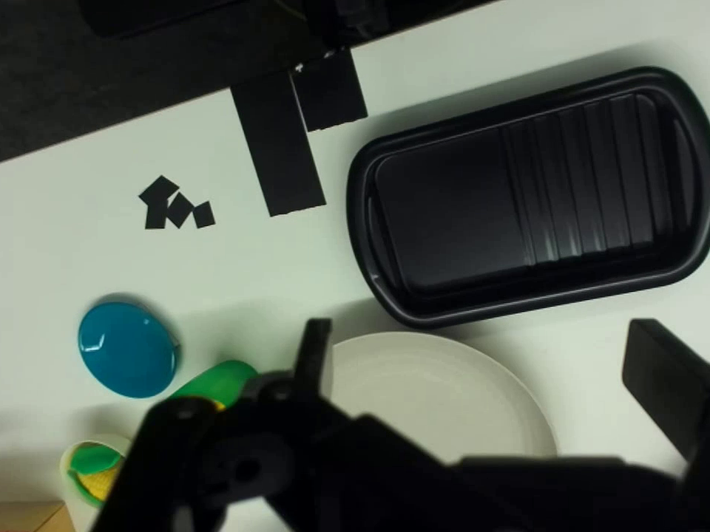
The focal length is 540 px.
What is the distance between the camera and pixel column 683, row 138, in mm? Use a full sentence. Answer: The depth of pixel column 683, row 138 is 354mm.
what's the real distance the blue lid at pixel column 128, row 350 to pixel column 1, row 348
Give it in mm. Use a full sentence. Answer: Going straight from the blue lid at pixel column 128, row 350 to pixel column 1, row 348 covers 143mm.
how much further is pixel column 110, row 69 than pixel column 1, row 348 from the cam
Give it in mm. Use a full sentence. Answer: The difference in camera distance, pixel column 110, row 69 minus pixel column 1, row 348, is 693mm.
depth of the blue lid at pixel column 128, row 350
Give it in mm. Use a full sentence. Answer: Along the camera's viewing axis, the blue lid at pixel column 128, row 350 is 511mm out.
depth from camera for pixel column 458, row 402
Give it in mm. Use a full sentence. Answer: The z-distance from the camera to pixel column 458, row 402 is 463mm.
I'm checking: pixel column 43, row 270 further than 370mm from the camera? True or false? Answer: True.
